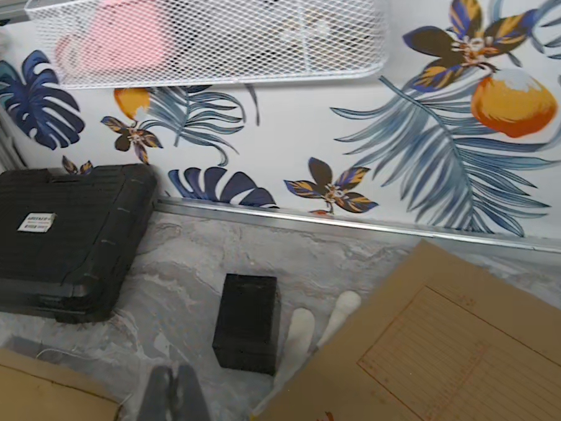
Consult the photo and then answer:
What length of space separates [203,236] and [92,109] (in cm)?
29.8

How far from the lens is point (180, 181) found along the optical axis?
2.536 ft

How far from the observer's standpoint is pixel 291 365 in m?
0.547

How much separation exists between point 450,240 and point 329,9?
40.8 cm

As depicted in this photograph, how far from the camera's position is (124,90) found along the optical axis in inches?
25.65

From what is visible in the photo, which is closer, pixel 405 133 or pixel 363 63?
pixel 363 63

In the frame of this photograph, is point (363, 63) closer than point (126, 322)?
Yes

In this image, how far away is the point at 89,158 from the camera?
31.31 inches

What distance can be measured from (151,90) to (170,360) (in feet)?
1.237

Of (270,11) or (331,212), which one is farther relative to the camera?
(331,212)

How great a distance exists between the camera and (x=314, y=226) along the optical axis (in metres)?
0.704

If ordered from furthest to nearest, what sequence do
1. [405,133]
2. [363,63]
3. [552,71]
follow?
[405,133] → [552,71] → [363,63]

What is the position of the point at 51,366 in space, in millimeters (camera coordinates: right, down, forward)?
(-320, 205, 554)

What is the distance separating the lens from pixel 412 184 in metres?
0.654

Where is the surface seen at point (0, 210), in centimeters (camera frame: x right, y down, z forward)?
(-52.8, 0.5, 69.7)

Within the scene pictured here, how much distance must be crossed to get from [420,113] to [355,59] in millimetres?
209

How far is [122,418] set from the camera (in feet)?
1.691

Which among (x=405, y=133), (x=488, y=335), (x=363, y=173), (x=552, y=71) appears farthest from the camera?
(x=363, y=173)

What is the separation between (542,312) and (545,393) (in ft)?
0.300

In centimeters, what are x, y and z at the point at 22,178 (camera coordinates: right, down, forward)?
(-52.4, -5.6, 75.5)

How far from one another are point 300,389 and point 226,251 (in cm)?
22.9

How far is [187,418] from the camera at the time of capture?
0.259 feet

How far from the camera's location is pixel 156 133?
2.306 ft
